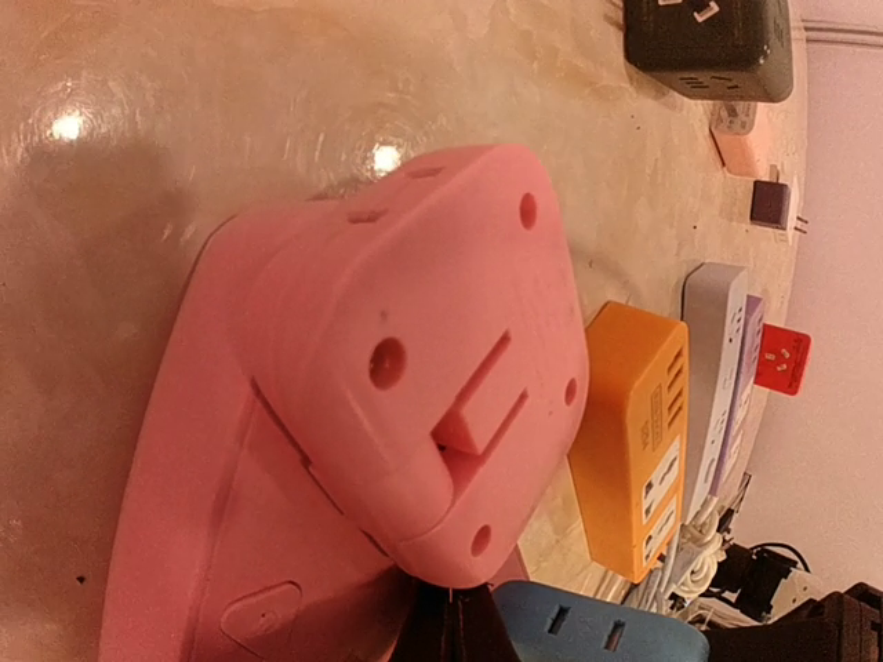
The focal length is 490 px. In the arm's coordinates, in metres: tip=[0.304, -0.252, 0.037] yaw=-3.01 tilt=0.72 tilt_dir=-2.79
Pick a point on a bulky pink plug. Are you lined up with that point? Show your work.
Bulky pink plug: pixel (414, 346)
Where the gripper would land, going straight down: (355, 495)
Error right in the picture: about -0.016 m (measured parallel to the ground, though from here the point appears right of the landing spot)
Error up in the picture: about 0.058 m
Picture right, in the arm's axes = (cos(yaw), sin(yaw)) = (cos(-3.01), sin(-3.01)) = (-0.991, -0.131)
Picture up, in the arm's axes = (-sin(yaw), cos(yaw)) = (0.131, -0.991)
Move = error right * picture right + error up * picture up = -0.016 * (-0.991, -0.131) + 0.058 * (0.131, -0.991) = (0.023, -0.055) m
New position = tip + move = (0.304, -0.252) + (0.023, -0.055) = (0.327, -0.307) m
Distance to move = sqrt(0.023^2 + (-0.055)^2) = 0.060 m
Lined up (within 0.02 m)? 0.060 >= 0.02, so no
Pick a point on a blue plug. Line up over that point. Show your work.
Blue plug: pixel (593, 633)
Where the gripper would land, going straight down: (355, 495)
Error right in the picture: about 0.014 m
Error up in the picture: about -0.009 m
Picture right, in the arm's axes = (cos(yaw), sin(yaw)) = (cos(-3.01), sin(-3.01)) = (-0.991, -0.131)
Picture up, in the arm's axes = (-sin(yaw), cos(yaw)) = (0.131, -0.991)
Move = error right * picture right + error up * picture up = 0.014 * (-0.991, -0.131) + (-0.009) * (0.131, -0.991) = (-0.015, 0.007) m
New position = tip + move = (0.304, -0.252) + (-0.015, 0.007) = (0.289, -0.245) m
Distance to move = sqrt((-0.015)^2 + 0.007^2) = 0.017 m
Lined up to begin with (within 0.02 m)? 0.017 < 0.02, so yes
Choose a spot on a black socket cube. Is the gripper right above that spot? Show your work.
Black socket cube: pixel (707, 42)
Where the gripper would land, going straight down: (355, 495)
Error right in the picture: about 0.124 m
Error up in the picture: about 0.131 m
Picture right, in the arm's axes = (cos(yaw), sin(yaw)) = (cos(-3.01), sin(-3.01)) = (-0.991, -0.131)
Picture up, in the arm's axes = (-sin(yaw), cos(yaw)) = (0.131, -0.991)
Move = error right * picture right + error up * picture up = 0.124 * (-0.991, -0.131) + 0.131 * (0.131, -0.991) = (-0.106, -0.146) m
New position = tip + move = (0.304, -0.252) + (-0.106, -0.146) = (0.198, -0.398) m
Distance to move = sqrt((-0.106)^2 + (-0.146)^2) = 0.180 m
Lined up (within 0.02 m)? 0.180 >= 0.02, so no
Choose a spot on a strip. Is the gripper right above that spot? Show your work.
Strip: pixel (164, 550)
Where the gripper would land, going straight down: (355, 495)
Error right in the picture: about -0.050 m
Error up in the picture: about 0.031 m (measured parallel to the ground, though from here the point appears below the landing spot)
Picture right, in the arm's axes = (cos(yaw), sin(yaw)) = (cos(-3.01), sin(-3.01)) = (-0.991, -0.131)
Picture up, in the arm's axes = (-sin(yaw), cos(yaw)) = (0.131, -0.991)
Move = error right * picture right + error up * picture up = -0.050 * (-0.991, -0.131) + 0.031 * (0.131, -0.991) = (0.054, -0.024) m
New position = tip + move = (0.304, -0.252) + (0.054, -0.024) = (0.358, -0.276) m
Distance to move = sqrt(0.054^2 + (-0.024)^2) = 0.059 m
Lined up (within 0.02 m)? 0.059 >= 0.02, so no
